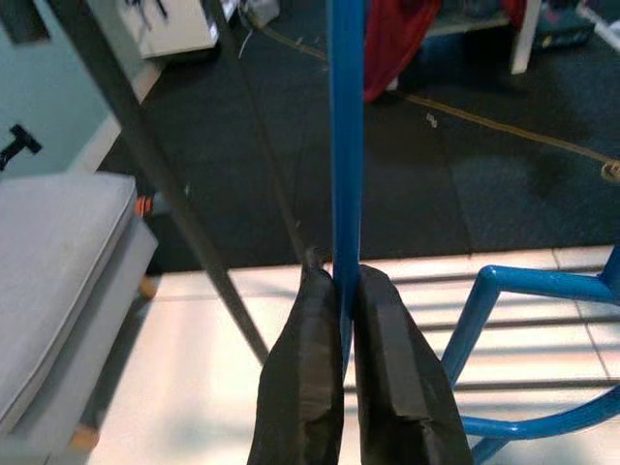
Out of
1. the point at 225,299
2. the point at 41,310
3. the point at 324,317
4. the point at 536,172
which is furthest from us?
the point at 536,172

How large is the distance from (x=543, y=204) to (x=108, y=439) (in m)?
1.055

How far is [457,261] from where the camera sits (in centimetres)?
85.2

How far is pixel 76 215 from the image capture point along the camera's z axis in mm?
703

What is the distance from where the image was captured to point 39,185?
76.8 cm

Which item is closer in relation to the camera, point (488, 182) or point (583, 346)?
point (583, 346)

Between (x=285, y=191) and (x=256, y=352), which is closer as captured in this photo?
(x=256, y=352)

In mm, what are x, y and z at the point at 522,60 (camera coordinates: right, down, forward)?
(665, -532, 1199)

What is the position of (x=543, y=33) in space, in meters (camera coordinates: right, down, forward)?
(0.760, -0.639, 1.243)

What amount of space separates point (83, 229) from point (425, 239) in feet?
2.289

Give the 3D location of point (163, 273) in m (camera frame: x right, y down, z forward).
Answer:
(-0.371, 0.108, 0.991)

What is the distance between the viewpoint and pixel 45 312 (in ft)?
1.905

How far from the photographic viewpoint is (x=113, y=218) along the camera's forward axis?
2.352ft

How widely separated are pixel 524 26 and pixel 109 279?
127.0cm

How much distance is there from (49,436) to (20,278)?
247 mm

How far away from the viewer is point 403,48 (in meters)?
1.093

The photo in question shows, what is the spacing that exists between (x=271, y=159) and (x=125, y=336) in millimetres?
585

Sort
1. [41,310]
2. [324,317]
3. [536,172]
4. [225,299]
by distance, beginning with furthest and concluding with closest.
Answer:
[536,172], [41,310], [225,299], [324,317]

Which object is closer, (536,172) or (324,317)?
(324,317)

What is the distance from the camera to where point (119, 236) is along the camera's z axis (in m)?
0.743

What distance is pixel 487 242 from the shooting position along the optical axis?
0.860 metres

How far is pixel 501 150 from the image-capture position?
1023mm

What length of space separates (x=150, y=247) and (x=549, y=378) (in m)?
0.825
